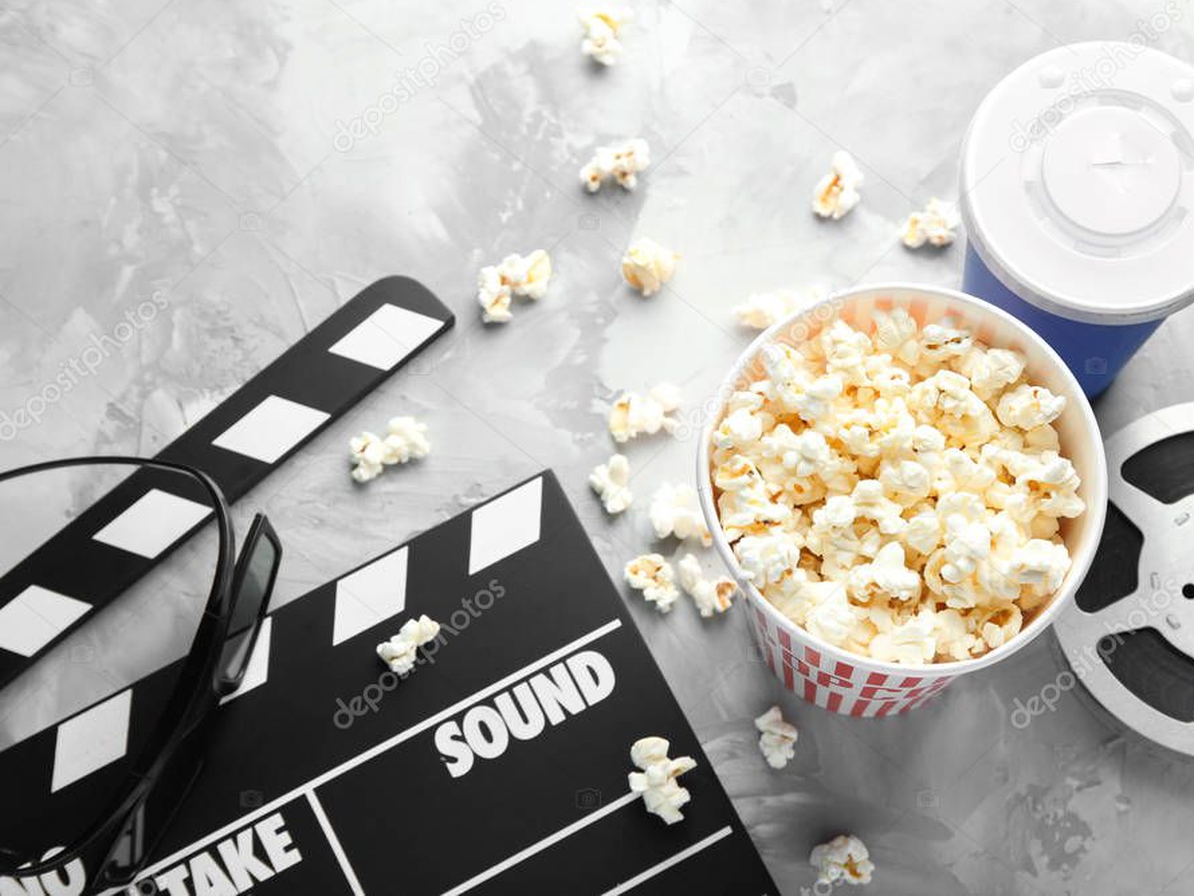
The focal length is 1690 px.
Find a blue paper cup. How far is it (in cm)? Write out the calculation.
Position in the image: (1102, 199)
Edges: (1064, 360), (1141, 44)
Span in the image = sqrt((1141 - 1064)^2 + (360 - 44)^2) = 325 px
Real span: about 12.1 cm
Distance = focal length * real span / span in the image = 1690 * 12.1 / 325 = 62.9 cm
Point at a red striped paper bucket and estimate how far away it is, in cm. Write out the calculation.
Position in the image: (848, 667)
Edges: (828, 708), (989, 305)
Span in the image = sqrt((989 - 828)^2 + (708 - 305)^2) = 434 px
Real span: about 15.2 cm
Distance = focal length * real span / span in the image = 1690 * 15.2 / 434 = 59.2 cm
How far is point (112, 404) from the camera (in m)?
0.747
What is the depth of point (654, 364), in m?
0.739
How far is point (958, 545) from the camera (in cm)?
56.3
